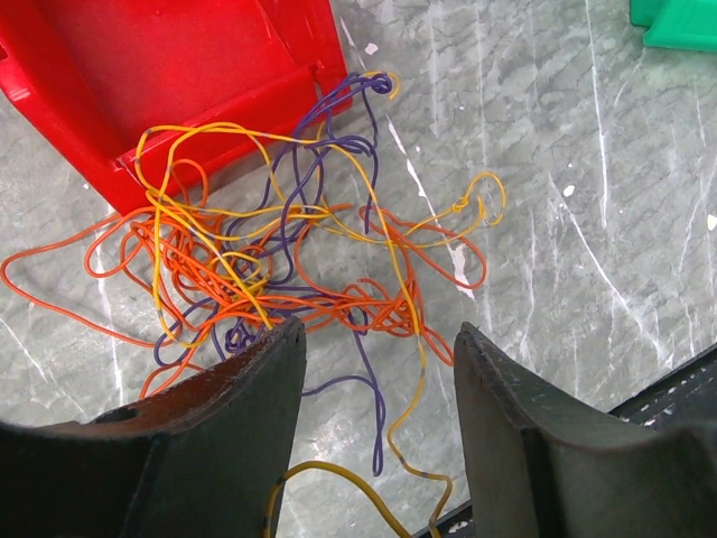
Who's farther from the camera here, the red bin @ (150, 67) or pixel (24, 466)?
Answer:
red bin @ (150, 67)
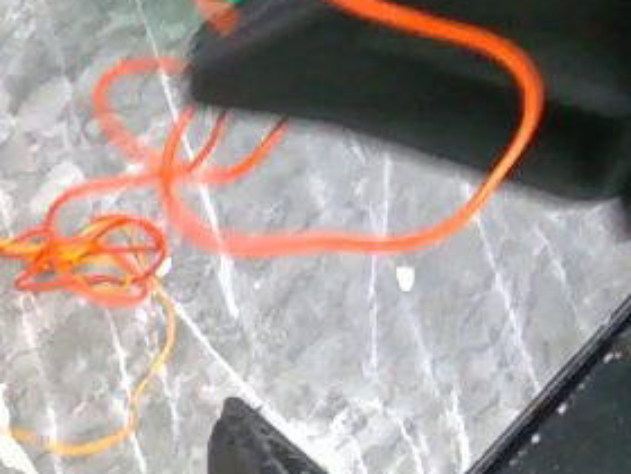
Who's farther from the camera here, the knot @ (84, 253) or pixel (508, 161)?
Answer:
knot @ (84, 253)
